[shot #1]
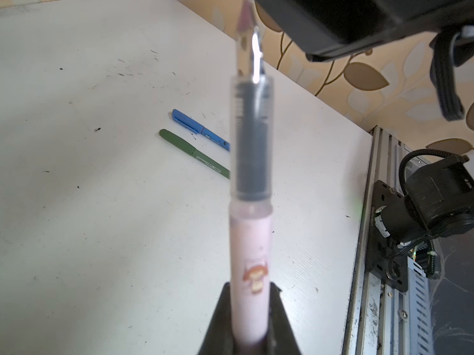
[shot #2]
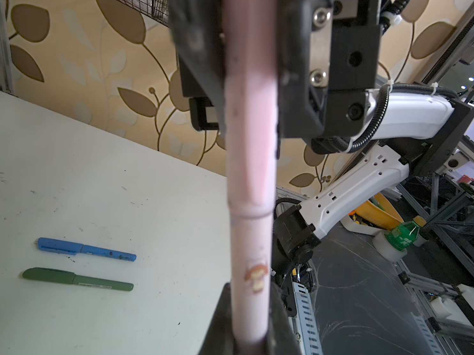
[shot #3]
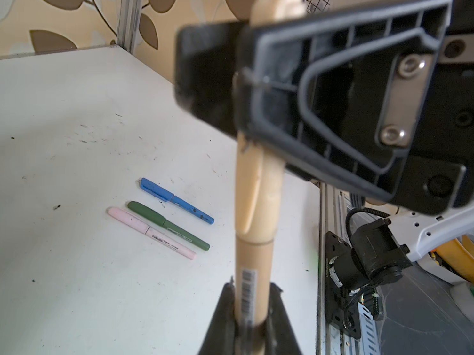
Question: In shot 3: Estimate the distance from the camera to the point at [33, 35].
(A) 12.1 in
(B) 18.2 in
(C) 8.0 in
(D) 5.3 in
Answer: B

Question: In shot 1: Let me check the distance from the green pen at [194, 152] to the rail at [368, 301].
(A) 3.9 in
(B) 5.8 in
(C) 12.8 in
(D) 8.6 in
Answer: C

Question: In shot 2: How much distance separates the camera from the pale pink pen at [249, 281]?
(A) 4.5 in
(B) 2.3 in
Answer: B

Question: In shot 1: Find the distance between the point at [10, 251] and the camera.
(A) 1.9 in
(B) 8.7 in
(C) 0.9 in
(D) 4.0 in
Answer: B

